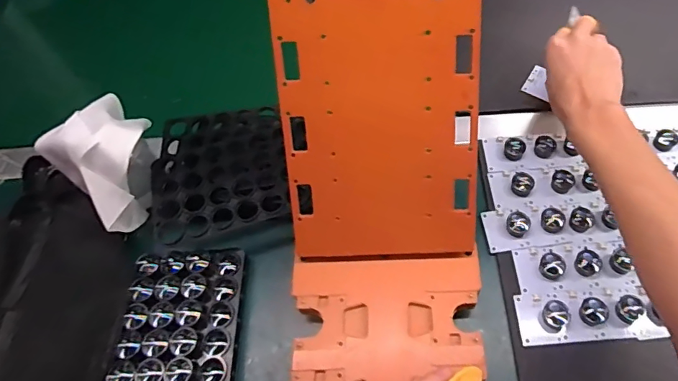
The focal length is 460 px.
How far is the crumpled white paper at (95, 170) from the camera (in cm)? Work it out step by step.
Endpoints: (57, 126), (145, 221)
Real span ≈ 12.8 cm
Span in the image = sqrt((145 - 57)^2 + (221 - 126)^2) = 129 px
Depth = focal length * real span / span in the image = 460 * 12.8 / 129 = 45.6 cm
